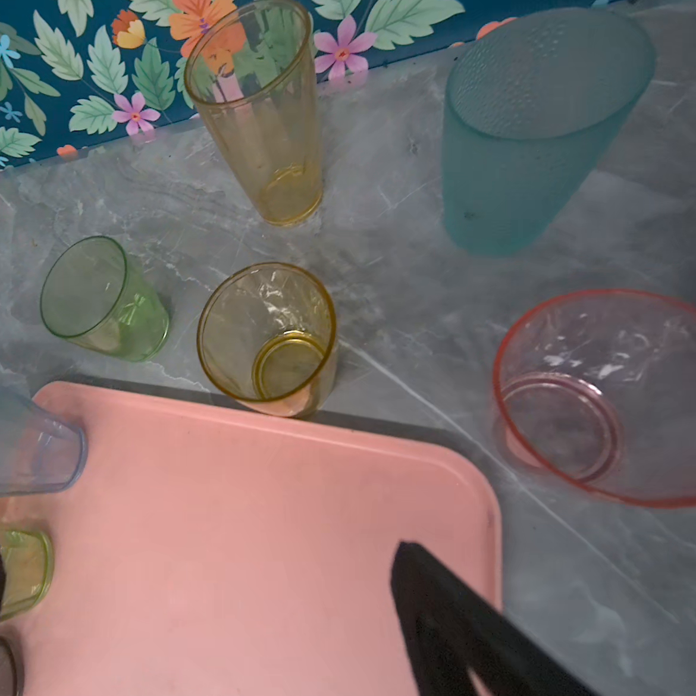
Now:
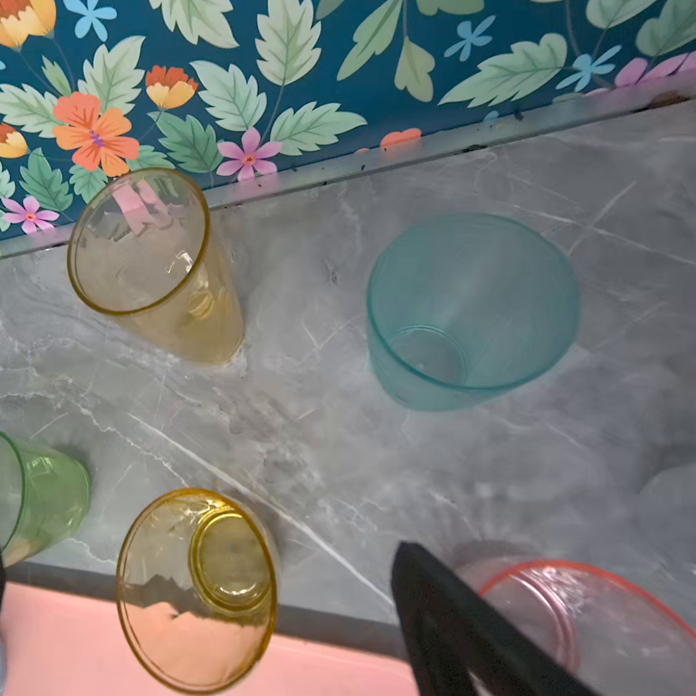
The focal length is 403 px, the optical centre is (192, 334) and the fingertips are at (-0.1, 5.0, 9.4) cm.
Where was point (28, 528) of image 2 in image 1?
[120, 320]
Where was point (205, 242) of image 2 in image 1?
[303, 46]
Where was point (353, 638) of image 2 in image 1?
[396, 433]
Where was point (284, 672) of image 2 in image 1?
[328, 460]
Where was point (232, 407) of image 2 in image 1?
[303, 258]
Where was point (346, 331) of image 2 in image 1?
[421, 193]
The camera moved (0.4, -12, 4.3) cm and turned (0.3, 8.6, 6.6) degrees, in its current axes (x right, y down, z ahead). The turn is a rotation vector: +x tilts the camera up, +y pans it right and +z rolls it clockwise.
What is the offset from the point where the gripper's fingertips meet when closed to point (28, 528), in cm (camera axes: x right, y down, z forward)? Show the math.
In image 1: (120, 320)
Lens distortion: small
With the camera's turn undone = (120, 320) rotated by (-0.3, -8.6, -6.6) degrees = (54, 334)
Disparity in y = 334 - 528 = -194 px
Pixels from centre = 334 - 334 = 0 px
Depth = (focal length * move down - pixels from centre * move ahead) / disparity = (403 * (-12) - 0 * 4.3) / (-194) = (-4836 - 0) / (-194) = -4836 / (-194) = 24.9 cm
Right of the camera: about -10.3 cm
Down from the camera: about 11.3 cm
Offset = (right, down, depth) - fingertips = (-10.3, 11.3, 24.9) - (-0.1, 5.0, 9.4) = (-10.2, 6.3, 15.5) cm
Would the fingertips close on that exact spot? no
